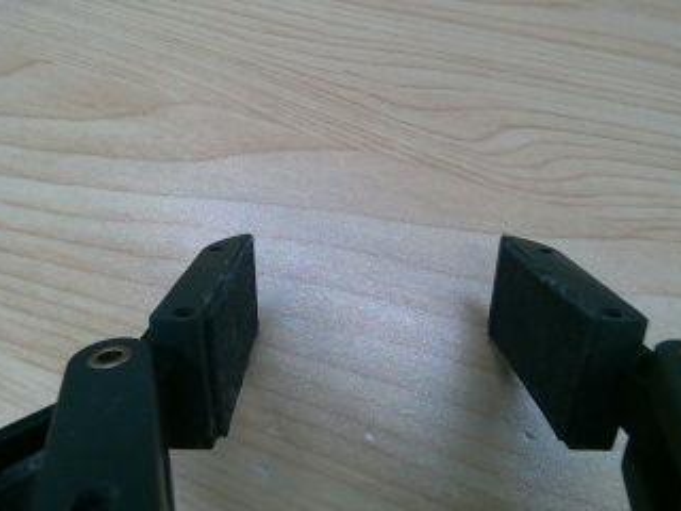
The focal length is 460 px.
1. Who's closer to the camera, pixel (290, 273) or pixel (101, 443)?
Pixel (101, 443)
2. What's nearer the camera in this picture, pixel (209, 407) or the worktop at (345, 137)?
Pixel (209, 407)
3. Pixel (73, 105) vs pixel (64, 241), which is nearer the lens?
Pixel (64, 241)
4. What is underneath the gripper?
A pale surface with a wood-grain pattern is under the gripper.
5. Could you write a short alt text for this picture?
An open black two-fingered gripper over a bare, pale wood-grain surface.
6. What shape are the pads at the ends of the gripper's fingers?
They are chunky, angular blocks with flat faces.
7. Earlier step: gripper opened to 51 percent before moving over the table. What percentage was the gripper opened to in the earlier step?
It was opened to 51 percent.
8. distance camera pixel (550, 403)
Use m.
About 0.077 meters
